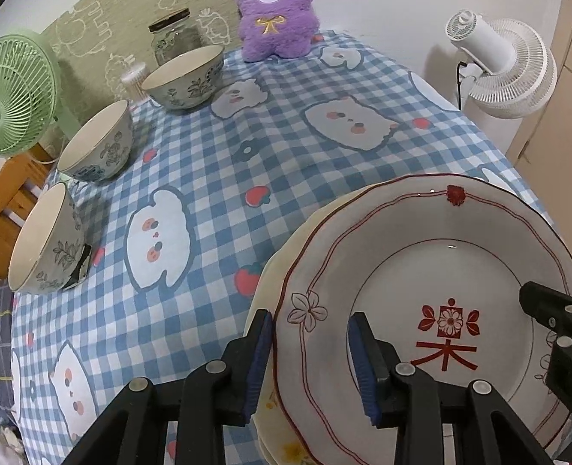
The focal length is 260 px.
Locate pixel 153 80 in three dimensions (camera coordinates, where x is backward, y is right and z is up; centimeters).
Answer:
(-30.9, -20.2, 22.8)

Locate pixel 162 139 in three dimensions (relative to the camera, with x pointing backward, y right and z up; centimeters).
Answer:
(-31.3, -16.7, 12.7)

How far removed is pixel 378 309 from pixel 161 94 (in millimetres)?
337

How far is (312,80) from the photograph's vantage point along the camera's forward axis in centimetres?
32.1

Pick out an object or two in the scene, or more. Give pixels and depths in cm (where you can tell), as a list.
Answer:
- white fan (504,70)
- glass jar (173,36)
- green fan (1,91)
- purple plush toy (277,14)
- blue checked cloth (230,155): 26.3 cm
- cream plate (277,434): 9.4 cm

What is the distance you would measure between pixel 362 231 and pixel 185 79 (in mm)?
283

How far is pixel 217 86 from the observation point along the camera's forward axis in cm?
32.6

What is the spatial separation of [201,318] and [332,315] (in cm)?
10.4

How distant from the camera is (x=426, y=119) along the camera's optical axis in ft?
0.81

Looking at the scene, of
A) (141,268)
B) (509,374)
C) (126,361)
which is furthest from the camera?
(141,268)

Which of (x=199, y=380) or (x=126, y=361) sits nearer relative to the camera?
(x=199, y=380)

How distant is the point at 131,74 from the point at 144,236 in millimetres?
342

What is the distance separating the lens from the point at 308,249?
0.430 feet

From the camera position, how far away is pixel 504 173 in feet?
0.63

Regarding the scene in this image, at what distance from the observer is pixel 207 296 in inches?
7.37

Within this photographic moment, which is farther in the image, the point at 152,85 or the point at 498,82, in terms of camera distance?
the point at 498,82

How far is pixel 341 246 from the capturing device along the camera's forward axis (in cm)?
13.2

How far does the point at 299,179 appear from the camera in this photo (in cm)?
22.5
